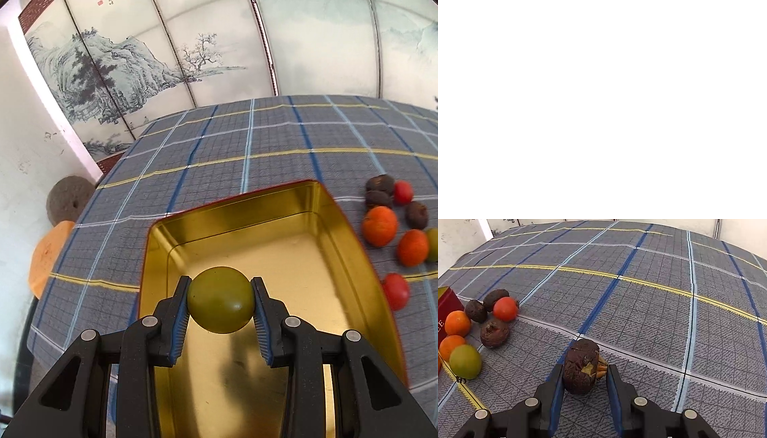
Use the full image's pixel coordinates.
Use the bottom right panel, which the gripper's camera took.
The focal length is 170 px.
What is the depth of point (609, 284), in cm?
21.1
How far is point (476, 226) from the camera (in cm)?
128.9
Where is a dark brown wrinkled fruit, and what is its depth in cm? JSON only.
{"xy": [581, 366], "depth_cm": 10.2}
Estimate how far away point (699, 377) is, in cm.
11.3
